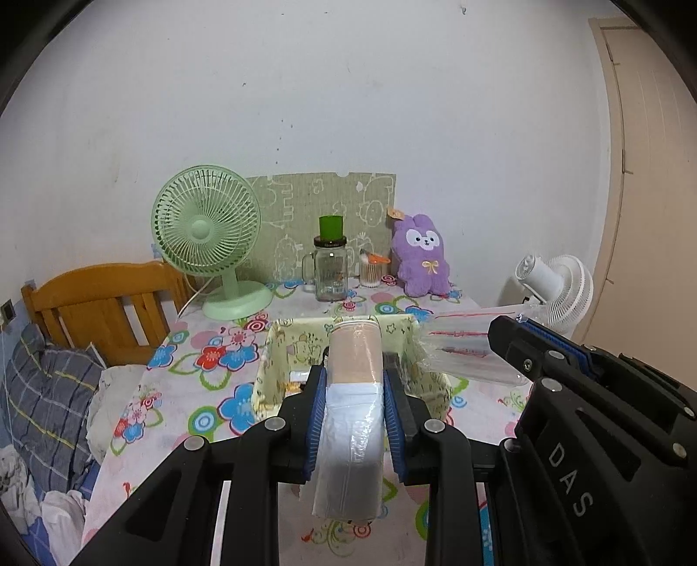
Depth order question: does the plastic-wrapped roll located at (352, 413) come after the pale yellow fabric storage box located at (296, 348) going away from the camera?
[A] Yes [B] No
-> [B]
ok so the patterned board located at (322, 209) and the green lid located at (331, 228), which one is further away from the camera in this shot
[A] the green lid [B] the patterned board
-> [B]
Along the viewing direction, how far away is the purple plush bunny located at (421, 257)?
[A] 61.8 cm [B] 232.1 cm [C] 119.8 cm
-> [A]
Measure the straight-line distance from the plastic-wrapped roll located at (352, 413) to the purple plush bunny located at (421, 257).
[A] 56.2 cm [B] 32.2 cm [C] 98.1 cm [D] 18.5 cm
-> [A]
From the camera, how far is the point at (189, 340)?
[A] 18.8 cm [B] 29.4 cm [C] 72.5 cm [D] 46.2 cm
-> [D]
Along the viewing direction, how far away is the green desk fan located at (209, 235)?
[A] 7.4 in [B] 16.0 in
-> [B]
